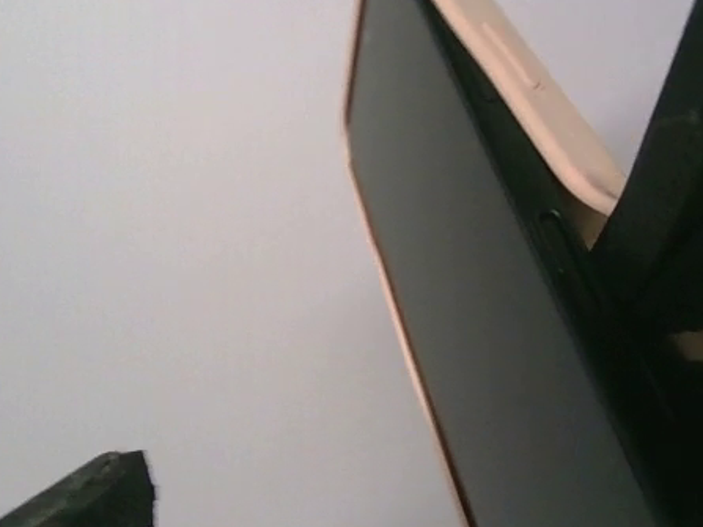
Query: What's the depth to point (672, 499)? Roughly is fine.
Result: It's about 8 centimeters away.
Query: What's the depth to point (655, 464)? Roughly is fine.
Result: It's about 8 centimeters away.
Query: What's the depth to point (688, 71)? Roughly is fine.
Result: It's about 6 centimeters away.
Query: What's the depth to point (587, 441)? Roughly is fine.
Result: It's about 9 centimeters away.
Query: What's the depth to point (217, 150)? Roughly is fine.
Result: It's about 38 centimeters away.
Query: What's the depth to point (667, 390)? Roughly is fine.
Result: It's about 9 centimeters away.
